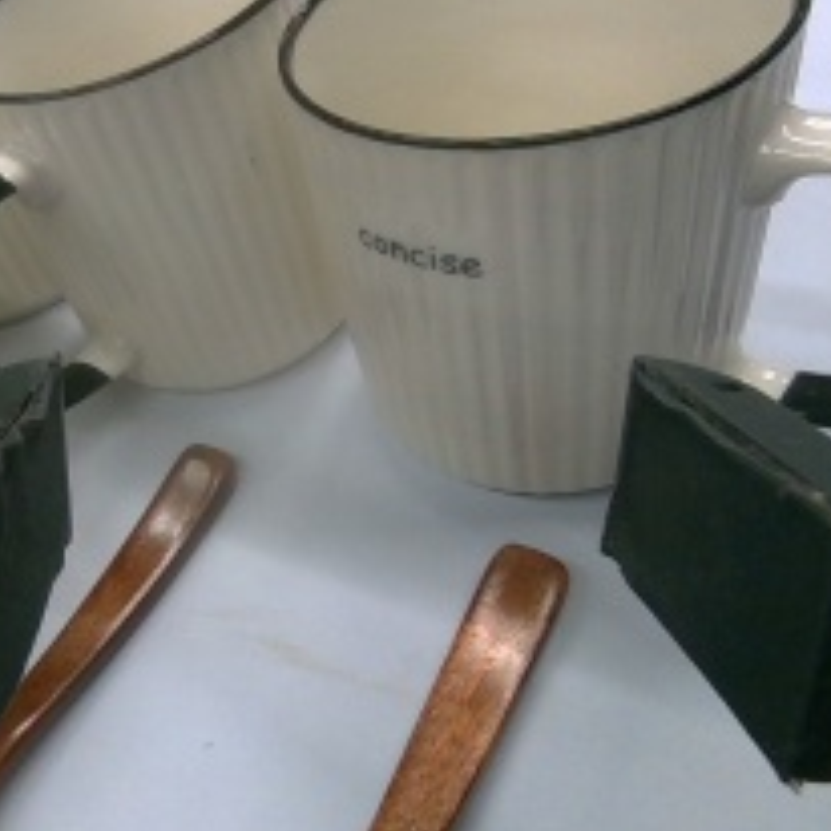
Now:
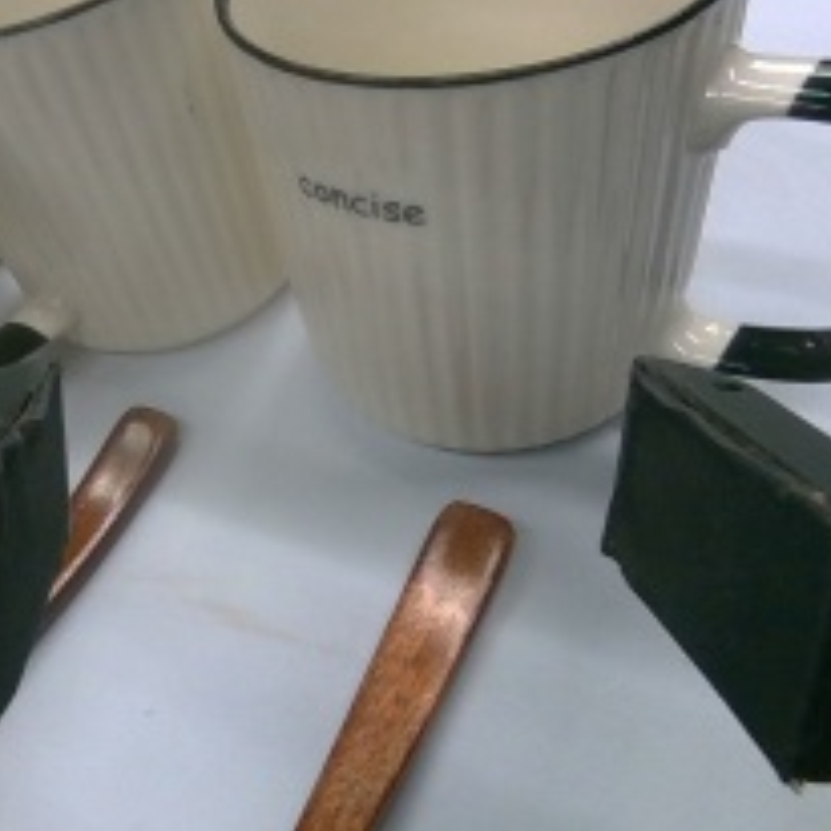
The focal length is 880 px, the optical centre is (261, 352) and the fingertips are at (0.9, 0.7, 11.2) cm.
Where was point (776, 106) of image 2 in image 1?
[828, 163]
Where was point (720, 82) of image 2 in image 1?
[773, 139]
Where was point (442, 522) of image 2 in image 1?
[496, 564]
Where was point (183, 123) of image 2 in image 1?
[245, 173]
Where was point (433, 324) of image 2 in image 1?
[489, 370]
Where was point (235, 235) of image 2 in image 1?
[293, 280]
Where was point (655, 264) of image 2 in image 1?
[710, 312]
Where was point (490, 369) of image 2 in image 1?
[544, 412]
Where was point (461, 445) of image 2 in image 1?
[516, 487]
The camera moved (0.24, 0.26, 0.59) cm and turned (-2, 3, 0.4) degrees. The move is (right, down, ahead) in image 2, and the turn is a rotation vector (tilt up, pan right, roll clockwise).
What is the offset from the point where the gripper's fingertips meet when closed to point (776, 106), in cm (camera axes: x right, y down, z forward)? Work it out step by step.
Same point in image 1: (828, 163)
Lens distortion: small
Without the rotation = (828, 163) rotated by (2, -3, -0.4) degrees = (768, 133)
Shift in y = 133 − 106 = 27 px
Pixels from centre = 133 − 352 = -219 px
Depth = (focal length × move down − pixels from centre × move ahead) / shift = (880 × 0.26 − (-219) × 0.59) / 27 = (228.8 − (-129.21)) / 27 = 358.01 / 27 = 13.3 cm
Right of the camera = (x − centre x) × depth / focal length = (776 − 261) × 13.3 / 880 = 7.8 cm
Down from the camera = (y − centre y) × depth / focal length = (106 − 352) × 13.3 / 880 = -3.7 cm
From the fingertips = (right, down, depth) − fingertips = (7.8, -3.7, 13.3) − (0.9, 0.7, 11.2) = (6.9, -4.4, 2.1) cm
Would the fingertips close on that exact spot? no
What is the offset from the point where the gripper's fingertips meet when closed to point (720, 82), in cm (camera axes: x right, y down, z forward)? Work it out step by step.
Same point in image 1: (773, 139)
Lens distortion: small
Without the rotation = (773, 139) rotated by (2, -3, -0.4) degrees = (716, 109)
Shift in y = 109 − 82 = 27 px
Pixels from centre = 109 − 352 = -243 px
Depth = (focal length × move down − pixels from centre × move ahead) / shift = (880 × 0.26 − (-243) × 0.59) / 27 = (228.8 − (-143.37)) / 27 = 372.17 / 27 = 13.8 cm
Right of the camera = (x − centre x) × depth / focal length = (720 − 261) × 13.8 / 880 = 7.2 cm
Down from the camera = (y − centre y) × depth / focal length = (82 − 352) × 13.8 / 880 = -4.2 cm
From the fingertips = (right, down, depth) − fingertips = (7.2, -4.2, 13.8) − (0.9, 0.7, 11.2) = (6.3, -4.9, 2.6) cm
Would the fingertips close on that exact spot? no
